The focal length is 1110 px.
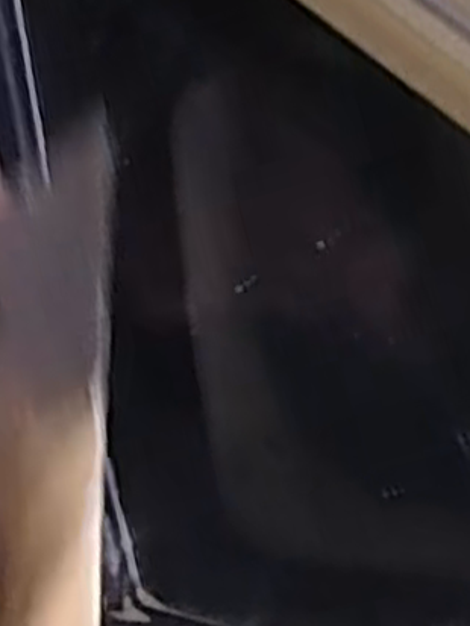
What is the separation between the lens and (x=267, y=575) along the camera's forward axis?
12.59 inches

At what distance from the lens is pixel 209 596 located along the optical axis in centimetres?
34.4

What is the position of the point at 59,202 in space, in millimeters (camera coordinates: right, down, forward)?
(-34, -21, 213)

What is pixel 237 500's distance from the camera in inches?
12.27

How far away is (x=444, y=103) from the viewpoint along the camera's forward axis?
0.23m

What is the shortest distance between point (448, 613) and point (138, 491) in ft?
0.34

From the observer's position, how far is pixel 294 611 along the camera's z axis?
0.32 metres

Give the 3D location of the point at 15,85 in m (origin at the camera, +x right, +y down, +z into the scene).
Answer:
(-0.059, -0.062, 0.299)

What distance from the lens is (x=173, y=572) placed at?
1.151 feet

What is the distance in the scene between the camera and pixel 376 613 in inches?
11.67

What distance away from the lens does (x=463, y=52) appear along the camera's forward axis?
222mm

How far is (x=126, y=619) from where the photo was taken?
37.2 cm

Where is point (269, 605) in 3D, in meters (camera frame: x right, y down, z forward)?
(0.010, 0.086, 0.325)
